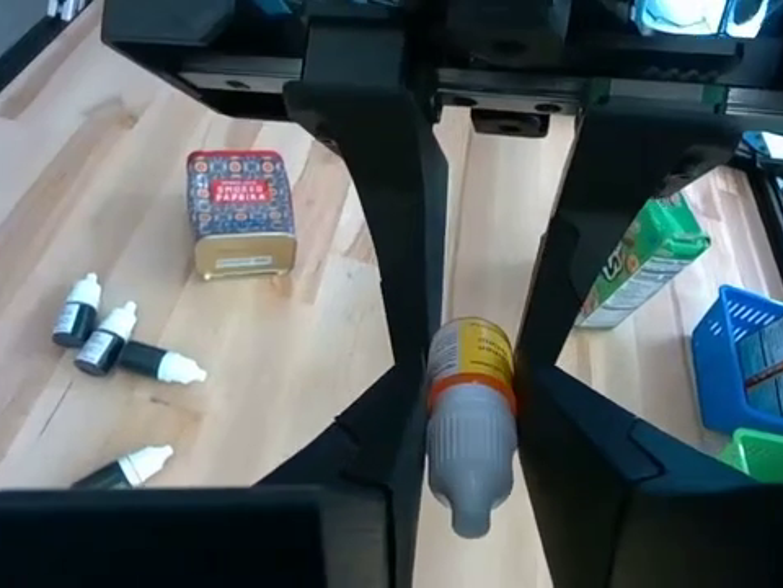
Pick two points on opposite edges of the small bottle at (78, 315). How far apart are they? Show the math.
True size ~ 4.9 cm
Edge pixels: (64, 347), (97, 276)
Apparent size = sqrt((97 - 64)**2 + (347 - 276)**2) = 78 px
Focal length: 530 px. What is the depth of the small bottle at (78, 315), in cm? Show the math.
Depth = focal length * true size / apparent size = 530 * 4.9 / 78 = 33.3 cm
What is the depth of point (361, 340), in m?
0.377
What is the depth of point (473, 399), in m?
0.094
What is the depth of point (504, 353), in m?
0.107
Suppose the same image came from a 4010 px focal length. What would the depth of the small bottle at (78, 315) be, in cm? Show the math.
Depth = focal length * true size / apparent size = 4010 * 4.9 / 78 = 251.9 cm
